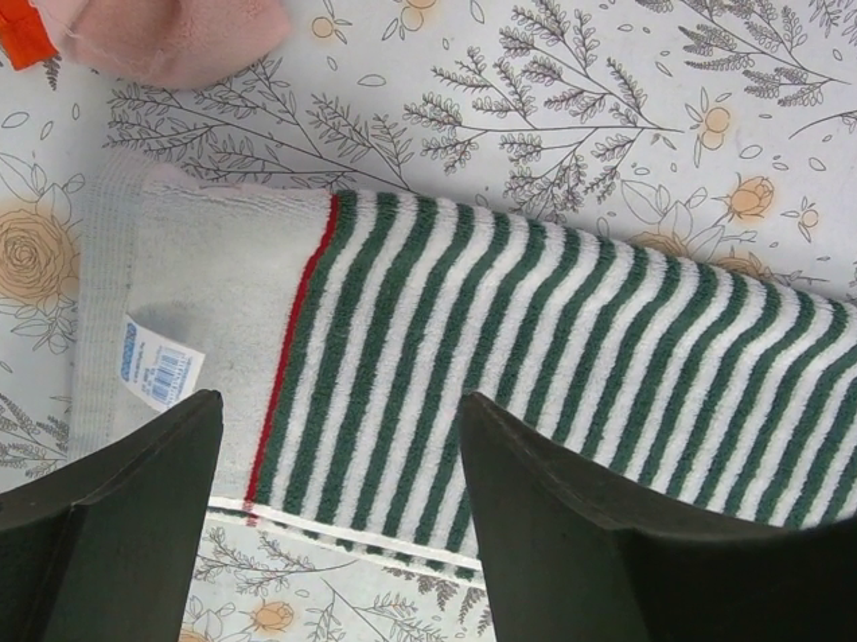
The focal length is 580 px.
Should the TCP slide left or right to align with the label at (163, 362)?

The label at (163, 362)? left.

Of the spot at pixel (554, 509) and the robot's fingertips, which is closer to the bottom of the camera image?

The spot at pixel (554, 509) is closer to the bottom edge than the robot's fingertips.

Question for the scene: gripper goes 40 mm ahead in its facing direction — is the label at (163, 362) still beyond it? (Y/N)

Y

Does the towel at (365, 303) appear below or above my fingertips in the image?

The towel at (365, 303) appears above the fingertips in the image.

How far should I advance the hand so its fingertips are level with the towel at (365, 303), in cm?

9.2 cm.

